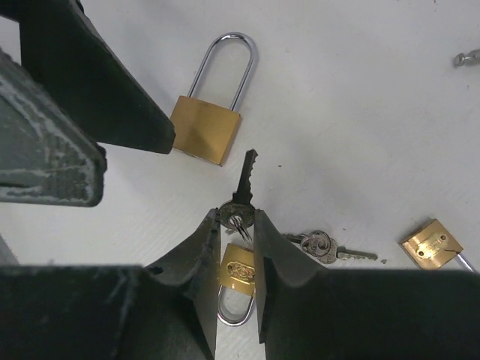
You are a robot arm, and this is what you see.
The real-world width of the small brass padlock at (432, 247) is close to 3 centimetres.
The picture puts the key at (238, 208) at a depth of 14 centimetres.
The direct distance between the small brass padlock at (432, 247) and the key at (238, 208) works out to 14 centimetres.
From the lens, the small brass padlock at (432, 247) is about 20 centimetres away.
